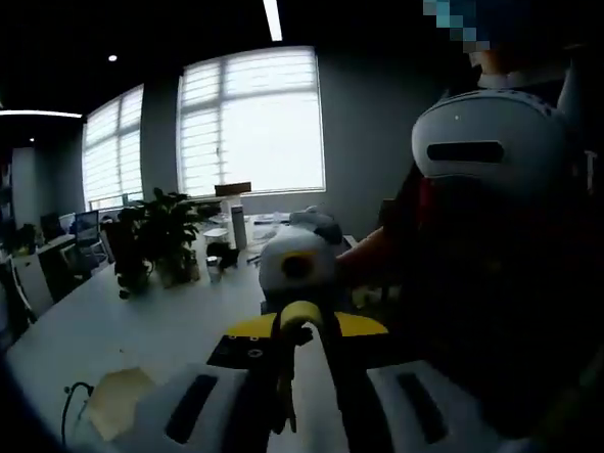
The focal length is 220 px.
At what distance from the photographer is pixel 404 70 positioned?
1.890m

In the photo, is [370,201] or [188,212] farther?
[370,201]

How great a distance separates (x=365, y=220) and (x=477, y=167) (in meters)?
2.369

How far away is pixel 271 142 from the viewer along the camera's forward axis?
87.09 inches

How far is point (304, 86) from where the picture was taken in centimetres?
204.0

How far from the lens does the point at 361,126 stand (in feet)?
6.959

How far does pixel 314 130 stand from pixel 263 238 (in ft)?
4.957

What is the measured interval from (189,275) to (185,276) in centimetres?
1.8

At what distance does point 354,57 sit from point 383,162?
4.350 feet

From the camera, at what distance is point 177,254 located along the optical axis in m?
0.713

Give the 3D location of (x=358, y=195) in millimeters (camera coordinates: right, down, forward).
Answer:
(627, -341, 2328)

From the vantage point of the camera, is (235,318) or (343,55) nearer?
(235,318)

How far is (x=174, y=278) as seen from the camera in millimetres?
708

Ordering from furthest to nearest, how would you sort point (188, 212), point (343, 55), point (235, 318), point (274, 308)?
1. point (343, 55)
2. point (188, 212)
3. point (235, 318)
4. point (274, 308)

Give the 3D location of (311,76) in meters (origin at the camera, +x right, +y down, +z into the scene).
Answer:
(0.094, -1.698, 2.004)

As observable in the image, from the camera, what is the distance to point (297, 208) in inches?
93.45

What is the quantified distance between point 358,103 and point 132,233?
2358mm

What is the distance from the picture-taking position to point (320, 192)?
2.327 meters

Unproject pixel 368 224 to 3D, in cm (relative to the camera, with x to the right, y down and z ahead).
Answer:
(76.9, -2.1, 241.1)

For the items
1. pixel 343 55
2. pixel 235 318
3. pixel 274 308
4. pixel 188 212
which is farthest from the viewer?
pixel 343 55

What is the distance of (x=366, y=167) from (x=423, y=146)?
225.1cm

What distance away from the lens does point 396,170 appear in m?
2.238

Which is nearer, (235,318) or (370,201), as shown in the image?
(235,318)
